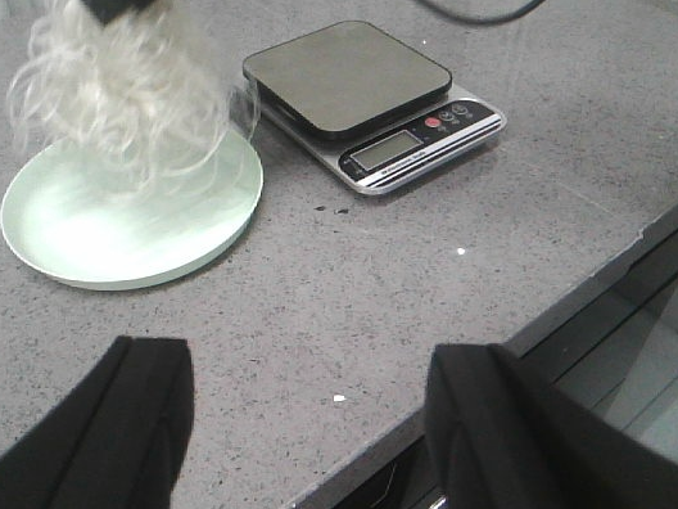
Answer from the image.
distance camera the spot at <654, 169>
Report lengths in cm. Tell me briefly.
Roughly 48.4 centimetres.
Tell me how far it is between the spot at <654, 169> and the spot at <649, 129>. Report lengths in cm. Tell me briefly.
5.3 centimetres or so.
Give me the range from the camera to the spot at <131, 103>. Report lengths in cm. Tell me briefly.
Around 37.1 centimetres.
